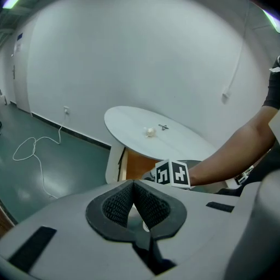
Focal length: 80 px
Input: Looking at this photo, what's the depth of the clip at (163, 127)? (Unit: inches)
Output: Looks like 22.0in.
Input: Pixel (203, 98) — depth? (Unit: inches)
Output: About 27.9in from the camera.
Input: How far away from the viewer does pixel (81, 163) sit? (Unit: inches)
Output: Estimated at 34.8in.
